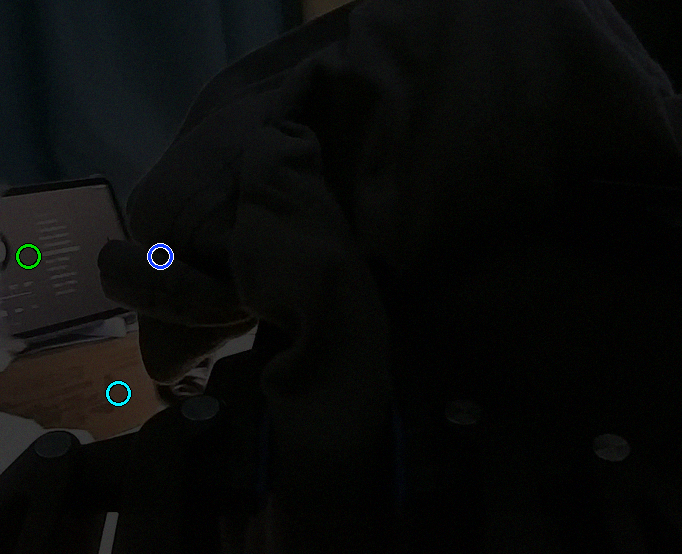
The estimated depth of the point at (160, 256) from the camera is 10.3 cm.
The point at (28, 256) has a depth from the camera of 41.3 cm.
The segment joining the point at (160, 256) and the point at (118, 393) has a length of 43.4 cm.
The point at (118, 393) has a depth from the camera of 46.8 cm.
